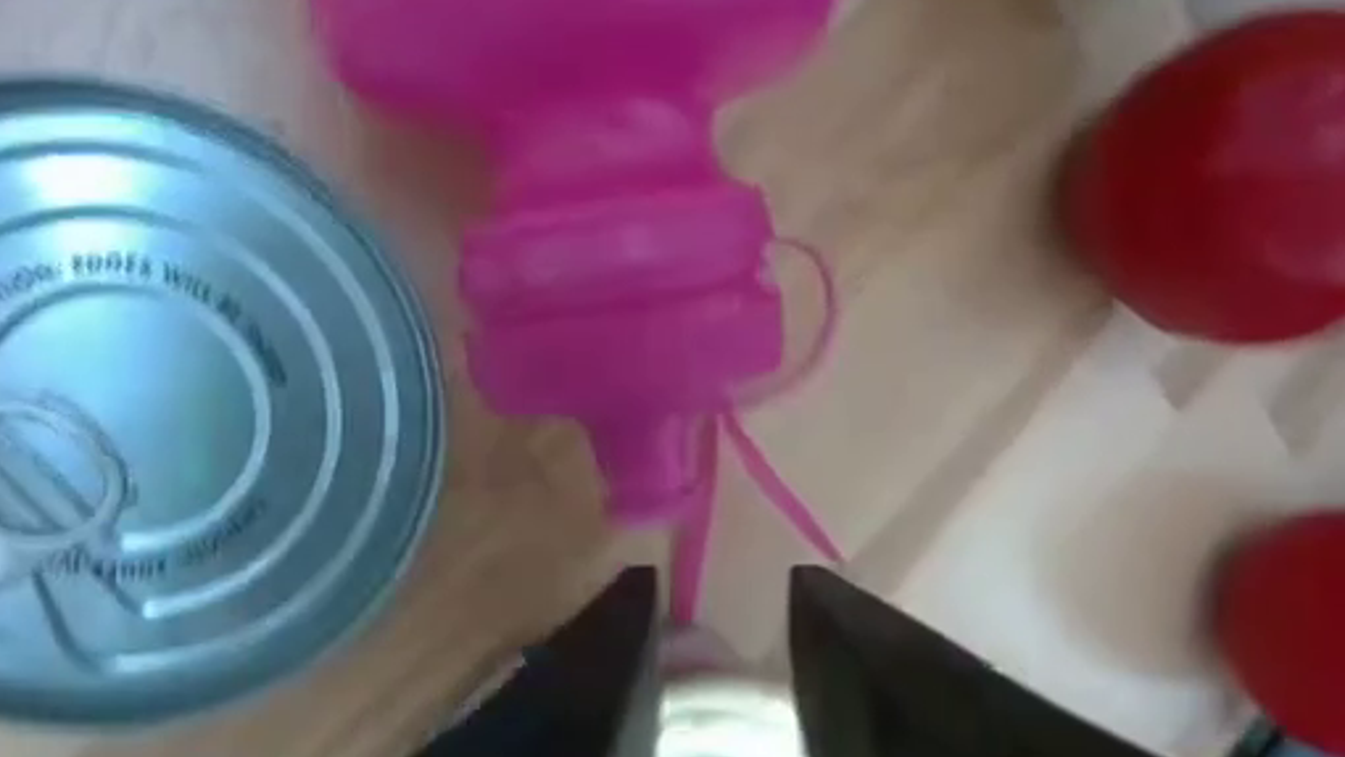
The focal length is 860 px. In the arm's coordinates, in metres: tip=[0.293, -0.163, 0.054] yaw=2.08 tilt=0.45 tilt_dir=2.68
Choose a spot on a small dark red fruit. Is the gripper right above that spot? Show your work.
Small dark red fruit: at (1267, 199)
Going straight down, the gripper lands at: (584, 518)
Gap right in the picture ≈ 0.112 m
Gap up in the picture ≈ 0.060 m
Picture right, in the arm's axes = (cos(yaw), sin(yaw)) = (cos(2.08), sin(2.08)) = (-0.487, 0.873)
Picture up, in the arm's axes = (-sin(yaw), cos(yaw)) = (-0.873, -0.487)
Move = gap right × picture right + gap up × picture up = 0.112 × (-0.487, 0.873) + 0.060 × (-0.873, -0.487) = (-0.107, 0.069) m
Goal = tip + move = (0.293, -0.163) + (-0.107, 0.069) = (0.186, -0.094) m
Length of the move = √((-0.107)² + 0.069²) = 0.127 m
Lined up (within 0.02 m)? 0.127 ≥ 0.02, so no
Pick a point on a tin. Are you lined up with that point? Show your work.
Tin: at (101, 286)
Going straight down, the gripper lands at: (584, 518)
Gap right in the picture ≈ -0.075 m
Gap up in the picture ≈ 0.041 m
Picture right, in the arm's axes = (cos(yaw), sin(yaw)) = (cos(2.08), sin(2.08)) = (-0.487, 0.873)
Picture up, in the arm's axes = (-sin(yaw), cos(yaw)) = (-0.873, -0.487)
Move = gap right × picture right + gap up × picture up = -0.075 × (-0.487, 0.873) + 0.041 × (-0.873, -0.487) = (0.001, -0.085) m
Goal = tip + move = (0.293, -0.163) + (0.001, -0.085) = (0.294, -0.248) m
Length of the move = √(0.001² + (-0.085)²) = 0.085 m
Lined up (within 0.02 m)? 0.085 ≥ 0.02, so no
